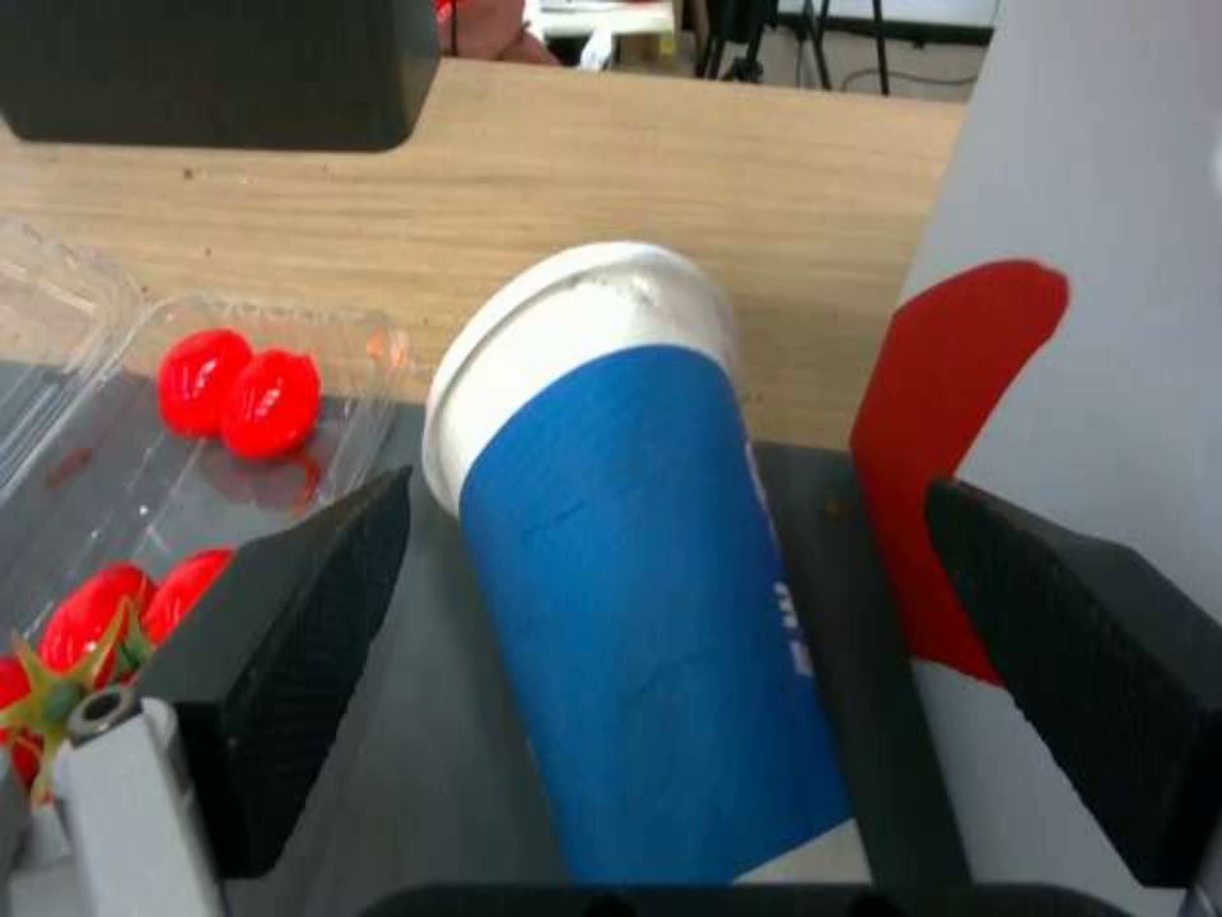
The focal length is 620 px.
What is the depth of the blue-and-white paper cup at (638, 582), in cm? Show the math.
Actual size ≈ 6.7 cm
Edge pixels: (492, 617), (777, 549)
Size in the image = √((777 − 492)² + (617 − 549)²) = 293 px
Distance from the camera = focal length × actual size / size in the image = 620 × 6.7 / 293 = 14.2 cm
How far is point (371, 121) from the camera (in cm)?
33.7
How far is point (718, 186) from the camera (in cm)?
33.8
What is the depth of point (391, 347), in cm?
26.4
